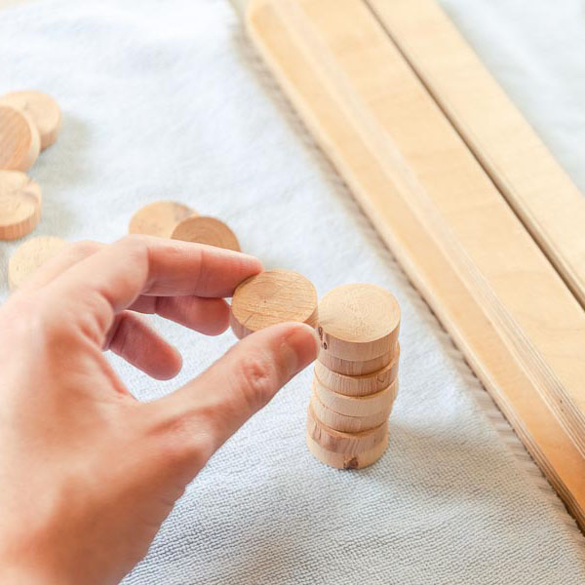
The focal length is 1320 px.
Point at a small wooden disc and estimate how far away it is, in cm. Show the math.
Location: (272, 301)
Endpoints: (231, 311), (316, 291)
Span in pixels = sqrt((316 - 231)^2 + (311 - 291)^2) = 87 px
True span ≈ 3.2 cm
Depth = focal length * true span / span in pixels = 1320 * 3.2 / 87 = 48.6 cm
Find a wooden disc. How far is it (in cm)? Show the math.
Location: (357, 401)
Endpoints: (319, 399), (393, 401)
Span in pixels = sqrt((393 - 319)^2 + (401 - 399)^2) = 74 px
True span ≈ 2.9 cm
Depth = focal length * true span / span in pixels = 1320 * 2.9 / 74 = 51.7 cm
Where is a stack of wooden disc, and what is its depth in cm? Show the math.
Location: (354, 375)
Endpoints: (344, 467), (364, 284)
Span in pixels = sqrt((364 - 344)^2 + (467 - 284)^2) = 184 px
True span ≈ 7.0 cm
Depth = focal length * true span / span in pixels = 1320 * 7.0 / 184 = 50.2 cm
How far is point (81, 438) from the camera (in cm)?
42.4
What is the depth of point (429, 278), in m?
0.60
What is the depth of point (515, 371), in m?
0.57
